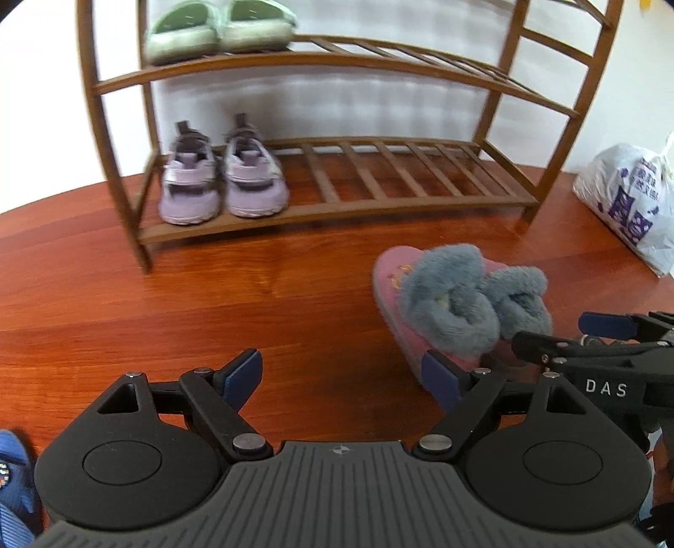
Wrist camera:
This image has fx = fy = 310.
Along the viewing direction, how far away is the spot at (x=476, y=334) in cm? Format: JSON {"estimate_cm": 25.1}
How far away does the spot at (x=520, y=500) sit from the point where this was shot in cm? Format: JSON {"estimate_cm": 4.0}
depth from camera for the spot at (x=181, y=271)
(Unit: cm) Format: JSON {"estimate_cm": 36.9}
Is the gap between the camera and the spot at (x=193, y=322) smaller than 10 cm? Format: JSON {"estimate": false}
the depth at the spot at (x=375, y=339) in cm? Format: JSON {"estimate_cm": 34.4}
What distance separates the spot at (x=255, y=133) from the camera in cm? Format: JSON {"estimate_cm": 36.4}
